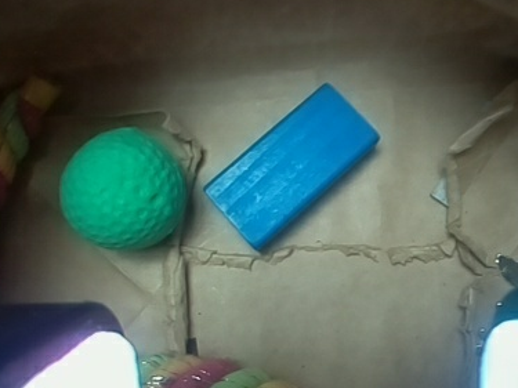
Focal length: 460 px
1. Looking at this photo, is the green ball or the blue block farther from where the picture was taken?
the blue block
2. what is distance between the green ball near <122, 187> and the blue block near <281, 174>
55 mm
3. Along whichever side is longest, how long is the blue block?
61 mm
